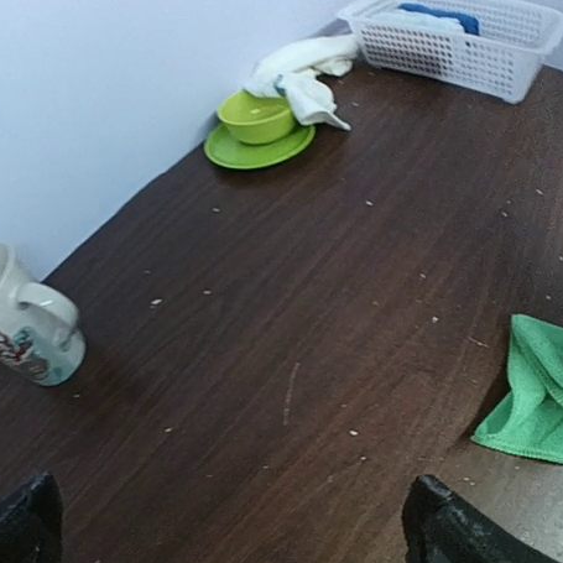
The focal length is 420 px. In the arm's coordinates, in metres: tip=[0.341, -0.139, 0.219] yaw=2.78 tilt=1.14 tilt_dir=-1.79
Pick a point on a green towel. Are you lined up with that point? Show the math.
Green towel: pixel (554, 418)
Where the gripper would land, going straight down: (321, 549)
Error right in the image ≈ 0.192 m
Error up in the image ≈ 0.061 m
Image right, in the arm's axes = (cos(yaw), sin(yaw)) = (cos(2.78), sin(2.78)) = (-0.935, 0.354)
Image up, in the arm's axes = (-sin(yaw), cos(yaw)) = (-0.354, -0.935)
Move = error right × image right + error up × image up = 0.192 × (-0.935, 0.354) + 0.061 × (-0.354, -0.935) = (-0.201, 0.011) m
New position = tip + move = (0.341, -0.139) + (-0.201, 0.011) = (0.140, -0.128) m
Distance to move = √((-0.201)² + 0.011²) = 0.201 m
Lined up (within 0.02 m)? 0.201 ≥ 0.02, so no
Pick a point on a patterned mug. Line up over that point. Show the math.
Patterned mug: pixel (15, 317)
Where the gripper would land, going straight down: (321, 549)
Error right in the image ≈ -0.220 m
Error up in the image ≈ 0.166 m
Image right, in the arm's axes = (cos(yaw), sin(yaw)) = (cos(2.78), sin(2.78)) = (-0.935, 0.354)
Image up, in the arm's axes = (-sin(yaw), cos(yaw)) = (-0.354, -0.935)
Move = error right × image right + error up × image up = -0.220 × (-0.935, 0.354) + 0.166 × (-0.354, -0.935) = (0.147, -0.233) m
New position = tip + move = (0.341, -0.139) + (0.147, -0.233) = (0.488, -0.372) m
Distance to move = √(0.147² + (-0.233)²) = 0.275 m
Lined up before the move (within 0.02 m)? 0.275 ≥ 0.02, so no
